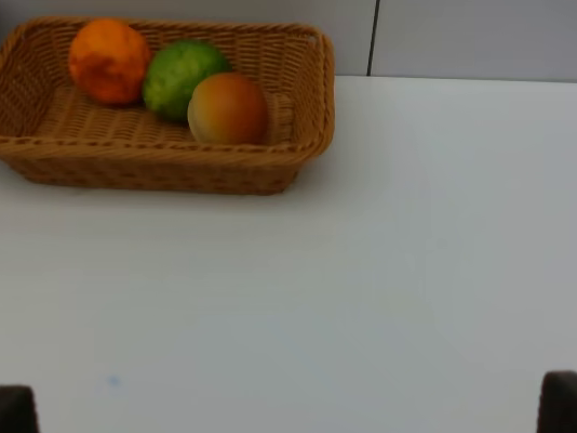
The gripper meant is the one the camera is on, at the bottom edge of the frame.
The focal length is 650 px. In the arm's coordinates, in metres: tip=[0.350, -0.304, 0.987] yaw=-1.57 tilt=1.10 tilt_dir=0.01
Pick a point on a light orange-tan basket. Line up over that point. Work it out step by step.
Light orange-tan basket: pixel (138, 166)
Spot straight below the gripper: below the picture
Offset right in the picture ≈ -0.111 m
Offset up in the picture ≈ 0.332 m
Picture right, in the arm's axes = (cos(yaw), sin(yaw)) = (cos(-1.57), sin(-1.57)) = (0.001, -1.000)
Picture up, in the arm's axes = (-sin(yaw), cos(yaw)) = (1.000, 0.001)
Move = offset right × picture right + offset up × picture up = -0.111 × (0.001, -1.000) + 0.332 × (1.000, 0.001) = (0.332, 0.111) m
New position = tip + move = (0.350, -0.304) + (0.332, 0.111) = (0.682, -0.193) m
Length of the move = √(0.332² + 0.111²) = 0.350 m
Lined up already (within 0.02 m)? 0.350 ≥ 0.02, so no
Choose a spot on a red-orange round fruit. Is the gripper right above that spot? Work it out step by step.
Red-orange round fruit: pixel (229, 108)
Spot straight below the gripper: below the picture
Offset right in the picture ≈ -0.038 m
Offset up in the picture ≈ 0.374 m
Picture right, in the arm's axes = (cos(yaw), sin(yaw)) = (cos(-1.57), sin(-1.57)) = (0.001, -1.000)
Picture up, in the arm's axes = (-sin(yaw), cos(yaw)) = (1.000, 0.001)
Move = offset right × picture right + offset up × picture up = -0.038 × (0.001, -1.000) + 0.374 × (1.000, 0.001) = (0.374, 0.038) m
New position = tip + move = (0.350, -0.304) + (0.374, 0.038) = (0.724, -0.266) m
Length of the move = √(0.374² + 0.038²) = 0.376 m
Lined up (within 0.02 m)? 0.376 ≥ 0.02, so no
